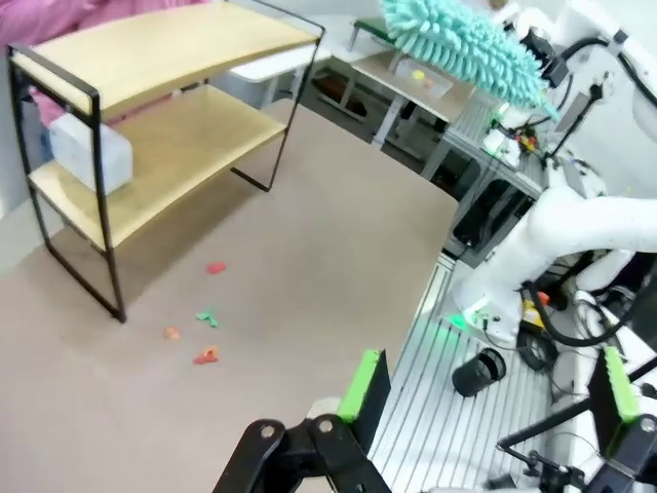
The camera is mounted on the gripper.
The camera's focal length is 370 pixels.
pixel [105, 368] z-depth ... 433 millimeters.
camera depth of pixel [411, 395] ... 666 millimeters.
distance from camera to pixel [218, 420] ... 477 millimeters.
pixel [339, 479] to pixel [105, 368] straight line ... 489 millimeters.
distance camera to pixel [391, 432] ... 596 millimeters.
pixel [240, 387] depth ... 534 millimeters.
